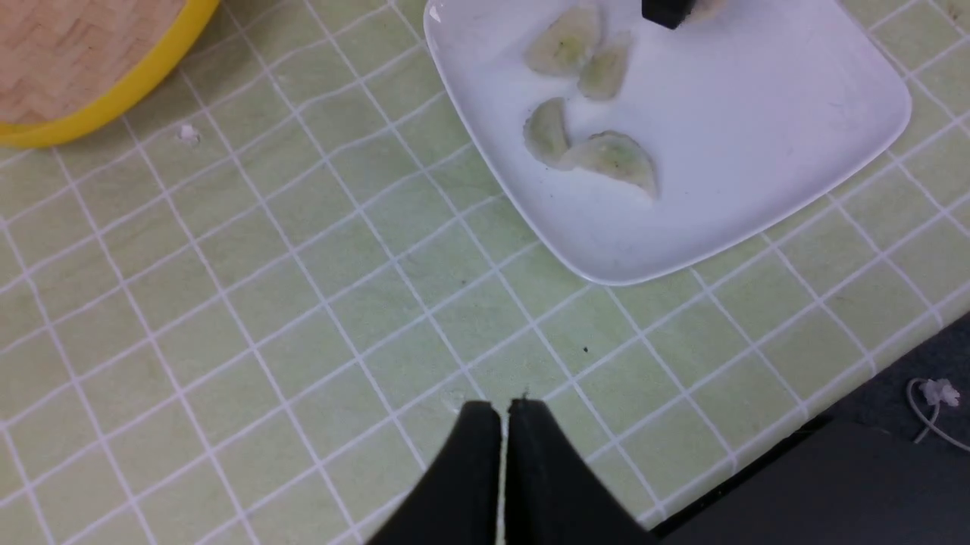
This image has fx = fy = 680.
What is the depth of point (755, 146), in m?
0.417
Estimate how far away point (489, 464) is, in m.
0.092
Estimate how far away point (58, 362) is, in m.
0.403
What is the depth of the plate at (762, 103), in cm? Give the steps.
Physical span ≈ 24.0 cm
Edge pixels: (474, 142), (891, 142)
Span in pixels = 891 - 474 = 417 px
Depth = focal length · physical span / span in pixels = 680 · 24.0 / 417 = 39.1 cm
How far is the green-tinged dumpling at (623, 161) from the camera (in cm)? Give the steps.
Physical span ≈ 4.8 cm
Edge pixels: (577, 145), (654, 172)
Span in pixels = √((654 - 577)² + (172 - 145)²) = 82 px
Depth = focal length · physical span / span in pixels = 680 · 4.8 / 82 = 39.8 cm
